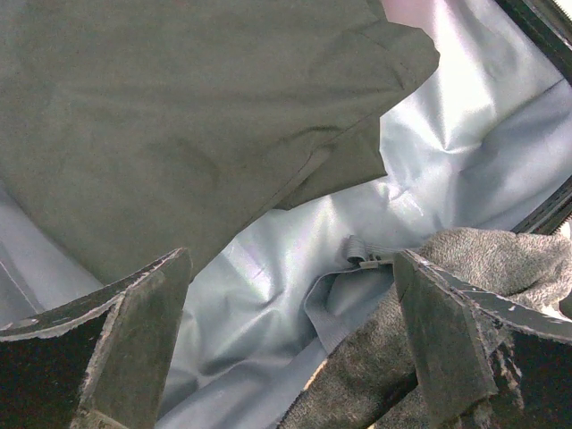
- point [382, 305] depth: 20.4 cm.
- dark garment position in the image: [179, 107]
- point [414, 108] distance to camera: 31.7 cm.
